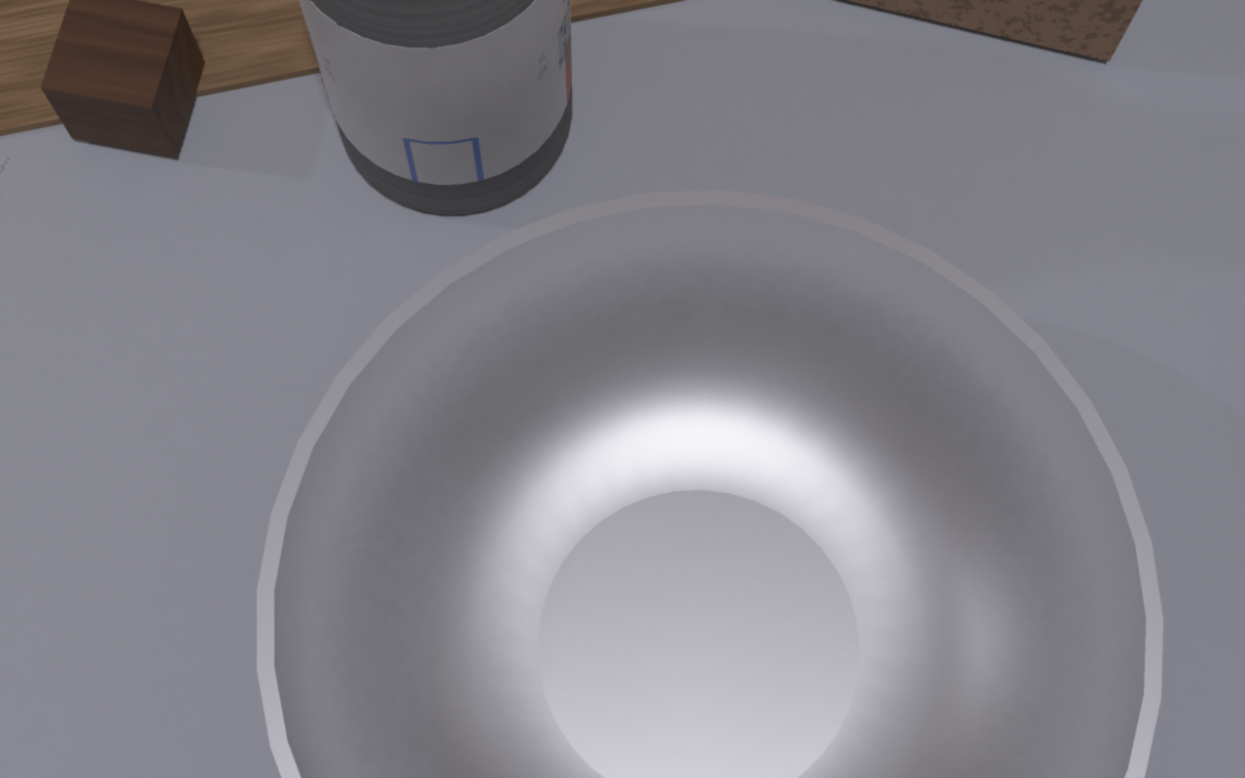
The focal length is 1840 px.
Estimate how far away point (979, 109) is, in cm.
39.7
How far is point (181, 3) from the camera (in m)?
0.400
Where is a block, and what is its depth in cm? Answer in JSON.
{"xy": [124, 74], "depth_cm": 36.9}
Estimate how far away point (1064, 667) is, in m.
0.337
